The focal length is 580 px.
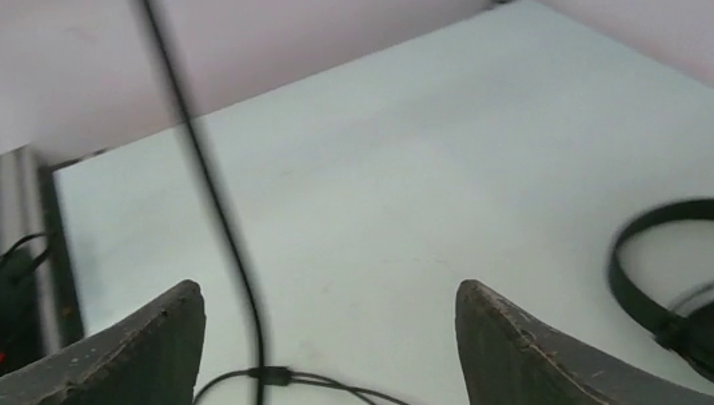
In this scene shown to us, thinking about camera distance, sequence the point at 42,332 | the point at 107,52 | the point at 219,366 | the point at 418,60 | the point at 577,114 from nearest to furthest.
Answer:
the point at 219,366 → the point at 42,332 → the point at 577,114 → the point at 107,52 → the point at 418,60

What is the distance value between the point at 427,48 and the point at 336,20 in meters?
0.142

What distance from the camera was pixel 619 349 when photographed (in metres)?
0.434

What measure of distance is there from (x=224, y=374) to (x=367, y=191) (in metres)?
0.236

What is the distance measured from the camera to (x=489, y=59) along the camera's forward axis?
75.7 cm

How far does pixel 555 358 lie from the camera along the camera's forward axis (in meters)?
0.091

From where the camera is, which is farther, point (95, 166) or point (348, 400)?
point (95, 166)

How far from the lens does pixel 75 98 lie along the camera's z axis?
723 mm

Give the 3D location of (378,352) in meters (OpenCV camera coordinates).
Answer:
(0.016, 0.119, 0.453)

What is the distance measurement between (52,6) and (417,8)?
0.506 metres

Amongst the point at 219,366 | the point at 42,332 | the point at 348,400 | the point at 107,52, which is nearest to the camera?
the point at 348,400

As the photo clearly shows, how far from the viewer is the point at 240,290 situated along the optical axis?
1.670 feet

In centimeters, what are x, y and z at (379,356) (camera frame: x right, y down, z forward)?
(1.7, 12.1, 45.0)

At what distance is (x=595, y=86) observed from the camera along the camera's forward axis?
2.254ft

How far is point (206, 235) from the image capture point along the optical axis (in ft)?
1.871

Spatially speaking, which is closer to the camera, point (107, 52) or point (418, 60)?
point (107, 52)

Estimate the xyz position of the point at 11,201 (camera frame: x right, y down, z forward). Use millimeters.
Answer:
(-401, -2, 645)

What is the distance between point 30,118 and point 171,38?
0.206 meters

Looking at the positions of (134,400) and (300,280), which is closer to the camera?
(134,400)

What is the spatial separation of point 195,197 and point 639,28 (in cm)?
57.3

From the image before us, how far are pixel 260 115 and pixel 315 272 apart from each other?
0.898 feet

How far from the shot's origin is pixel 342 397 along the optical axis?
1.402ft

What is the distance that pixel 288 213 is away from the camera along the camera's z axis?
582 mm
